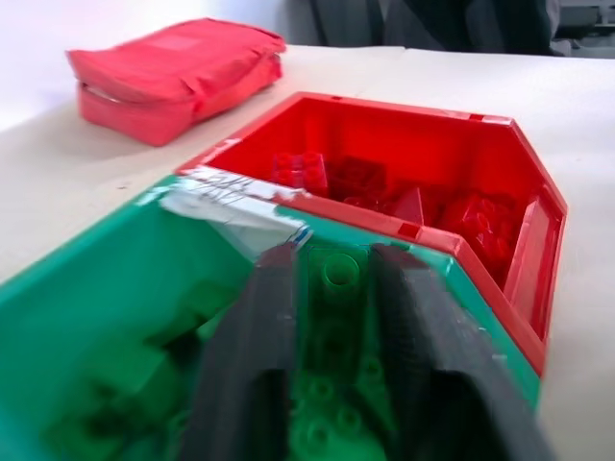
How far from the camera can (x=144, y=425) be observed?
15.5 cm

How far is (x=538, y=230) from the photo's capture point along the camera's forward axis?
193 millimetres

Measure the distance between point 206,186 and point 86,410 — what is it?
0.106m

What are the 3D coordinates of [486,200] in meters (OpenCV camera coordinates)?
(0.102, -0.018, 0.214)

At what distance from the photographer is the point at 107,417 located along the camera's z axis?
0.494ft

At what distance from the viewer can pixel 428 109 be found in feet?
0.771

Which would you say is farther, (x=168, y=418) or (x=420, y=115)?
(x=420, y=115)

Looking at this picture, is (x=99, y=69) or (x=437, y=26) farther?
(x=437, y=26)

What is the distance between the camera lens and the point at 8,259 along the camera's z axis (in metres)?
0.298

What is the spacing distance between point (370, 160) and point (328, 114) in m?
0.044

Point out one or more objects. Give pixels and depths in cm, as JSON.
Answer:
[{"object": "green block", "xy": [332, 317], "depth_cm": 10.3}]

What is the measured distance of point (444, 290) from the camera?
7.0 cm

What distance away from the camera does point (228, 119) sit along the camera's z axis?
47.4 cm

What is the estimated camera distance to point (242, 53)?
1.528 feet

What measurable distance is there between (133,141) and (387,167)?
34.0 centimetres

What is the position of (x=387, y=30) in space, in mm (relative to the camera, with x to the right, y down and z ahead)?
(196, -495, 918)

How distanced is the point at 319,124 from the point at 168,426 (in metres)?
0.205

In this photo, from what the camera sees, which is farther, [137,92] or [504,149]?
[137,92]
